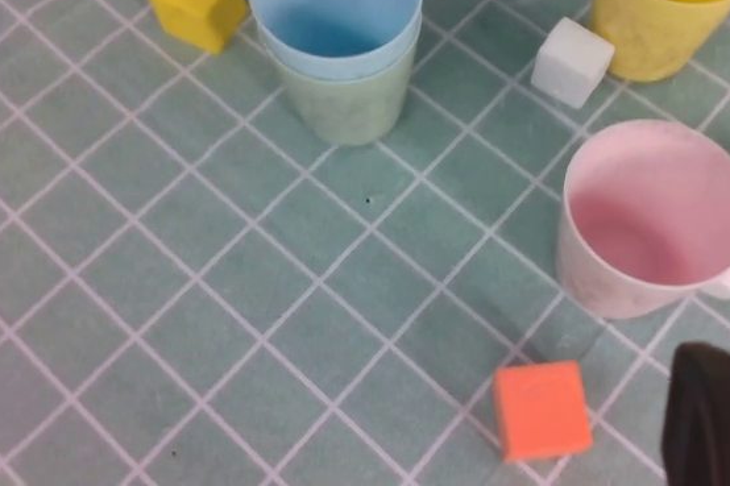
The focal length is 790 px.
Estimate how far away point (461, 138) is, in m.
0.454
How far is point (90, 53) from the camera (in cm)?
47.5
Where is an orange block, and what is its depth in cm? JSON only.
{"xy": [540, 407], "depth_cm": 35.3}
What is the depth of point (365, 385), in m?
0.394
